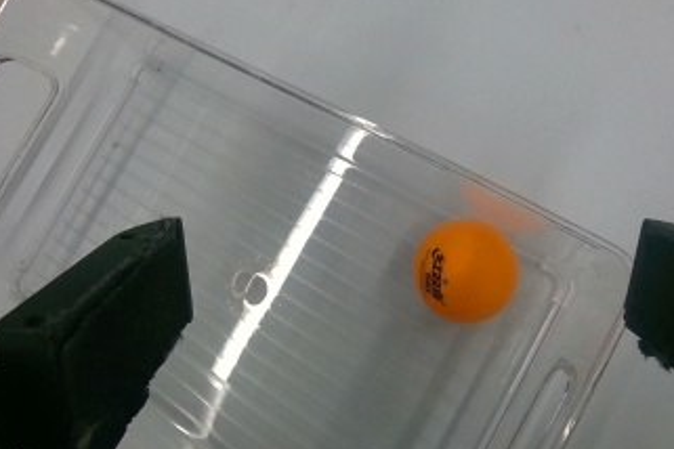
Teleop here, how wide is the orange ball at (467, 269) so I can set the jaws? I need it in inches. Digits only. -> 1.6
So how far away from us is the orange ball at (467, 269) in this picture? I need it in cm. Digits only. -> 16.3
